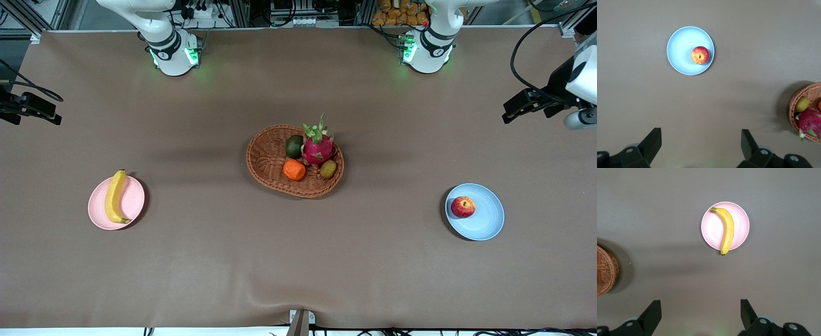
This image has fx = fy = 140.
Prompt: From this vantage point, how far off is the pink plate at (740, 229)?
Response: 56.8 centimeters.

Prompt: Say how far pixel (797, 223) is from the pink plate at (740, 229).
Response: ~24.4 centimeters

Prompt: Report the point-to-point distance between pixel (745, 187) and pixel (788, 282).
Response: I get 46.3 centimeters.

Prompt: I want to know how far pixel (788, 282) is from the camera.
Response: 62.0 centimeters from the camera.

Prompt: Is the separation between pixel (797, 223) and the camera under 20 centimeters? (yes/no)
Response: No.

